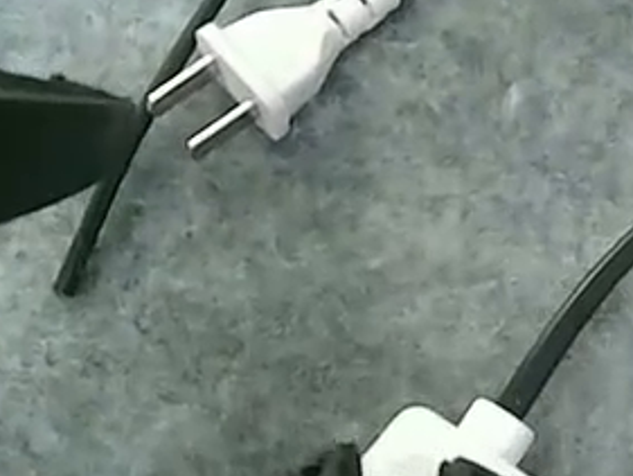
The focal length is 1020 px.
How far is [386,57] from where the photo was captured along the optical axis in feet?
0.652

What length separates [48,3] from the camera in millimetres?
221

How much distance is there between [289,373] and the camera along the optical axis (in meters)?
0.187

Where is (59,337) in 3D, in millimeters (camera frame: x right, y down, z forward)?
(-48, 19, 200)

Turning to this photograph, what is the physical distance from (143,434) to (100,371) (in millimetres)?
15

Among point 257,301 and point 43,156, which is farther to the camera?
point 257,301

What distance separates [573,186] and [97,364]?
9.4 centimetres

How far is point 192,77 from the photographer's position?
0.197 m

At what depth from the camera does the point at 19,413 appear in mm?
197

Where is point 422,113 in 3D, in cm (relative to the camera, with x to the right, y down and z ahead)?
(2.0, -2.4, 19.4)

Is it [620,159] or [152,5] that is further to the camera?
[152,5]

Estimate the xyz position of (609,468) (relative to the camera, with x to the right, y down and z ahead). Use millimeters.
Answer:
(50, 39, 169)

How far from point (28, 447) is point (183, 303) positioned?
1.51 inches

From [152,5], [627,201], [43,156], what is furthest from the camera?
[152,5]

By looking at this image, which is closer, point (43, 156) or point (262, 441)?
point (43, 156)

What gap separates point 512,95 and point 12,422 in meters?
0.111

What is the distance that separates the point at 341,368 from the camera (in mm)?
185

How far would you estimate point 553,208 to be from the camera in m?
0.183

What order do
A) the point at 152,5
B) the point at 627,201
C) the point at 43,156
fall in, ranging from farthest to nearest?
the point at 152,5
the point at 627,201
the point at 43,156

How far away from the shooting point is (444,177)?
0.624ft

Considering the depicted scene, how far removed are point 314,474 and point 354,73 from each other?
10.1 centimetres

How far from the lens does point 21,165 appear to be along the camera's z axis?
137 millimetres

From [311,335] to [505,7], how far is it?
0.073 meters
